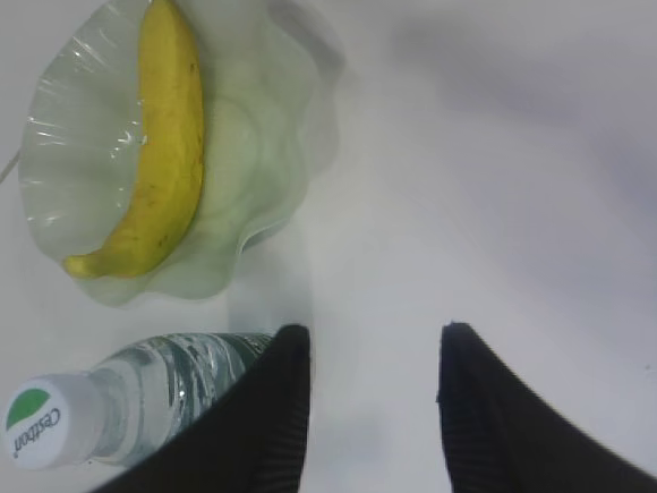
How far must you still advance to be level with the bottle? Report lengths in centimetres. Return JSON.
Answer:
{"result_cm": 6.5}
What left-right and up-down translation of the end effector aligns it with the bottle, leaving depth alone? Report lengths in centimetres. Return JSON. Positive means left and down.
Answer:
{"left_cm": 9.5, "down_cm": 6.9}
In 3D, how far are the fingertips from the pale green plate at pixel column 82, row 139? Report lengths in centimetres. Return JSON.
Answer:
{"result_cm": 35.5}
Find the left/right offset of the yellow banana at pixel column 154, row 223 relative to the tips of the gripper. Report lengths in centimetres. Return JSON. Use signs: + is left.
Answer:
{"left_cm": 13.4}
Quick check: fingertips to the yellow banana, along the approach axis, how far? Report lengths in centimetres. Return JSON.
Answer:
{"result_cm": 22.3}
